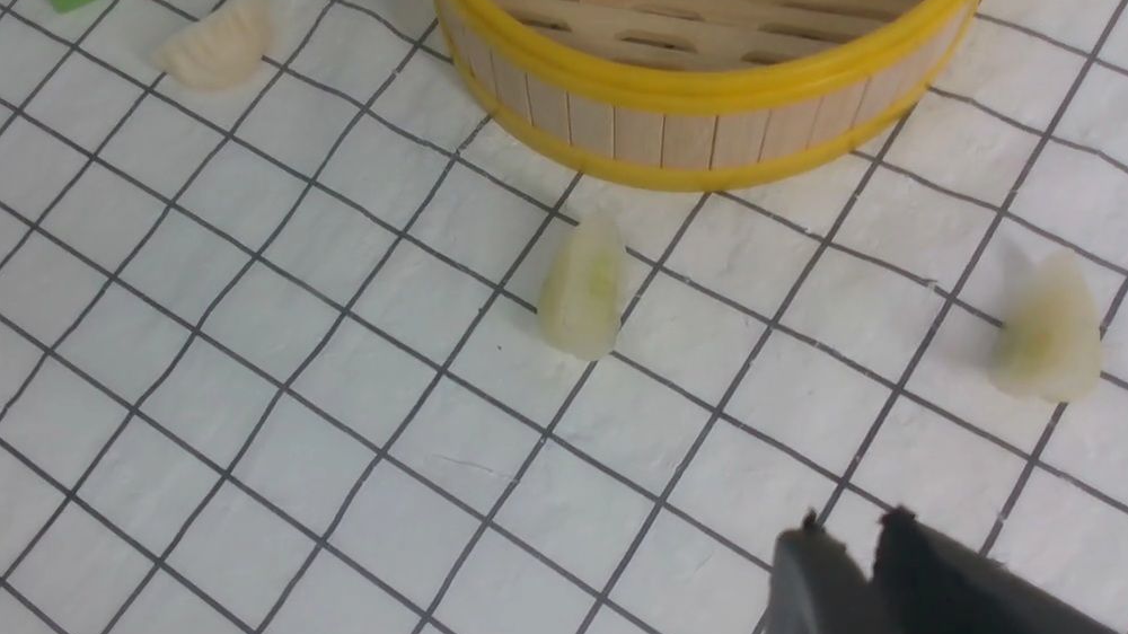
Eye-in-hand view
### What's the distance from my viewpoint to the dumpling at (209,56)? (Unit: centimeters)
The depth is 44.7cm.

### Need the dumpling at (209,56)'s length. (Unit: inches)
2.0in, roughly.

